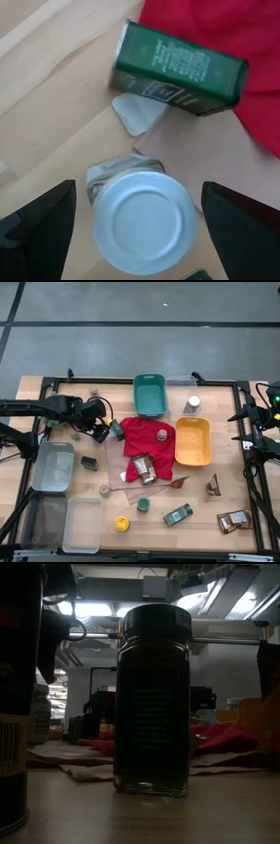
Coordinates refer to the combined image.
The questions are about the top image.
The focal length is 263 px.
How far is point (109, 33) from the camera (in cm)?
21.4
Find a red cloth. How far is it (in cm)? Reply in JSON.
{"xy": [269, 48], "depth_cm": 20.6}
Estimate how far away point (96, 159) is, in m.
0.217
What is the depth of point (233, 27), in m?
0.198
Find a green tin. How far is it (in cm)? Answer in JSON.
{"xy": [180, 69], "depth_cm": 15.9}
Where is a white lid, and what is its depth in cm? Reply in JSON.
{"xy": [143, 218], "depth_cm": 10.6}
